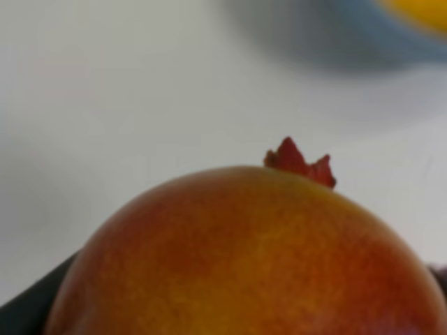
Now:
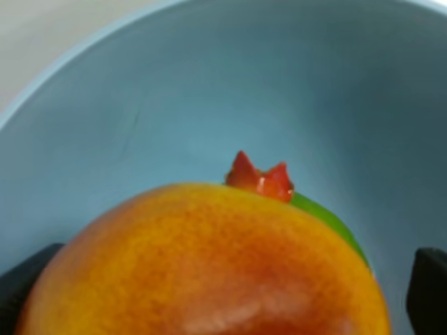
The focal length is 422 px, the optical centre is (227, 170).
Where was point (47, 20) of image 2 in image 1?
out of view
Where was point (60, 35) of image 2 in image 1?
out of view
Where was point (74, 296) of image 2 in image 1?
moved
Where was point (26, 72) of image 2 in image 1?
out of view
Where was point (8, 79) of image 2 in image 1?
out of view
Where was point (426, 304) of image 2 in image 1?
on the gripper
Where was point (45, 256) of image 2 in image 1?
on the gripper
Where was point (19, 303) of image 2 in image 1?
on the gripper
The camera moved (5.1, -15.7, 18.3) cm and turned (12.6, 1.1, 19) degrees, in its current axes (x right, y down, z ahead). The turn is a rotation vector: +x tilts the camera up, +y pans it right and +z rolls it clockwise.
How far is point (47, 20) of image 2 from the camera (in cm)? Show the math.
Match in image 1: out of view, so can't triangulate
Depth by eye ≈ 17.4 cm
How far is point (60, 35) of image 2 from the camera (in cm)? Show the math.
Match in image 1: out of view, so can't triangulate
Depth by eye ≈ 18.4 cm
